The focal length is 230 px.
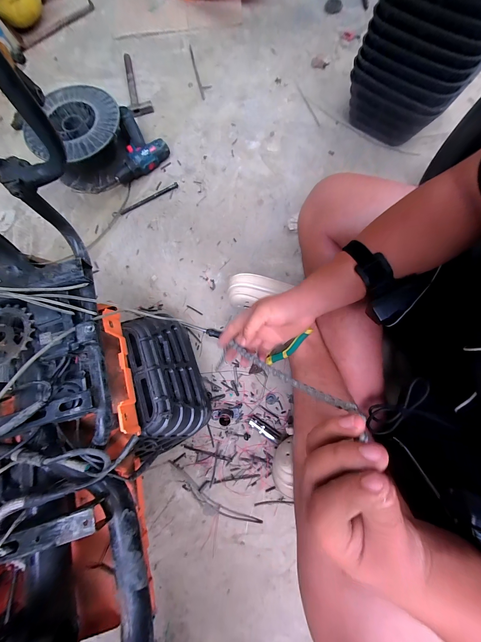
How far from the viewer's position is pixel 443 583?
0.177 metres

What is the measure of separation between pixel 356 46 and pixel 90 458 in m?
1.510

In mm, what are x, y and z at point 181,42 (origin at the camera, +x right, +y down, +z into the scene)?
(-233, -1091, 885)

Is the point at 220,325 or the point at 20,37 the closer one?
the point at 220,325

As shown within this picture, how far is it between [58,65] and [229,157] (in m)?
0.810

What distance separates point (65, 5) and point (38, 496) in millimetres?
1708

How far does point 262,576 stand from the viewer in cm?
46.3

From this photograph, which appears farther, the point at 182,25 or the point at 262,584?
the point at 182,25

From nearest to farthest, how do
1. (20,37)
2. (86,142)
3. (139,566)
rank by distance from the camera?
(139,566), (86,142), (20,37)

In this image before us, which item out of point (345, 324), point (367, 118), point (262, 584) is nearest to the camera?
point (345, 324)

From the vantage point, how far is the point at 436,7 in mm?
468

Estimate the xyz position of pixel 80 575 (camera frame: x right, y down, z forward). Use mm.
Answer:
(-215, 343, 303)

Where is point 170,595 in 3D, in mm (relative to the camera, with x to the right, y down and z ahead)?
(-142, 560, 461)

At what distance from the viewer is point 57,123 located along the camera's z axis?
0.653m

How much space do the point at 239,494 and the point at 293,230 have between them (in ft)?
2.201

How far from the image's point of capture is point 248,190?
2.264 ft

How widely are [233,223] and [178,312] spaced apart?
304 mm

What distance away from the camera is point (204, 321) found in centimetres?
59.1

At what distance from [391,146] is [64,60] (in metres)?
1.313

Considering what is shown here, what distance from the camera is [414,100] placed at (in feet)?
1.882

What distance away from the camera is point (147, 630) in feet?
0.771

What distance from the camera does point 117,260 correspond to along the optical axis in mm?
653

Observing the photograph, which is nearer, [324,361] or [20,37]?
[324,361]
